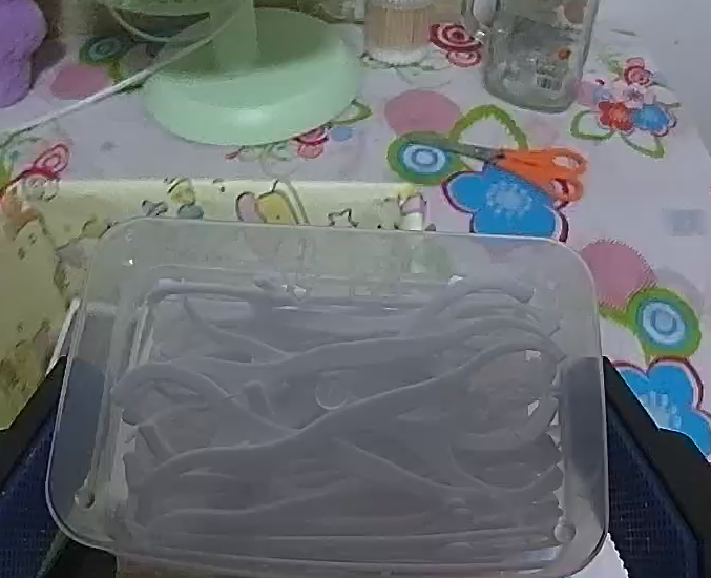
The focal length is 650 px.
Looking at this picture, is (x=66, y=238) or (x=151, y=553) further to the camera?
(x=66, y=238)

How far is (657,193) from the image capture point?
1.361ft

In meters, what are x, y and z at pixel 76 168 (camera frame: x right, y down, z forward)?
(-0.200, -0.082, 0.427)

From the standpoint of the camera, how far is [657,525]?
7.9cm

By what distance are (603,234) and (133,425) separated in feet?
1.16

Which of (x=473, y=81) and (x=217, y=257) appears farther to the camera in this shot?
(x=473, y=81)

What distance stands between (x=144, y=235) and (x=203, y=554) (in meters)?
0.06

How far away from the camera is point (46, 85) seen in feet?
1.61

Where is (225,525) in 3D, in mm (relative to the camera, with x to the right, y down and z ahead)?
(-20, 37, 95)

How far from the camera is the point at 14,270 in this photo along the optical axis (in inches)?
10.73

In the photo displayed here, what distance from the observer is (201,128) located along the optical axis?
44.1 centimetres

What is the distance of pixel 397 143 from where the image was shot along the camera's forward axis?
44.3cm

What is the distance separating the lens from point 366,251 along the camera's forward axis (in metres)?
0.12

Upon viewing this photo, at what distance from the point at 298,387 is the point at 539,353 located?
4.0 cm

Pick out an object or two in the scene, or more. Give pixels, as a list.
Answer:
- clear glossy plastic box (339, 396)

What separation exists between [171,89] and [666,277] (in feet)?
1.22

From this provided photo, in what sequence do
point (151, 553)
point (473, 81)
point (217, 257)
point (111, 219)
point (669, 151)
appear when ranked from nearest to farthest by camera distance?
point (151, 553) → point (217, 257) → point (111, 219) → point (669, 151) → point (473, 81)

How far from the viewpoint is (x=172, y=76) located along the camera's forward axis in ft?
1.50
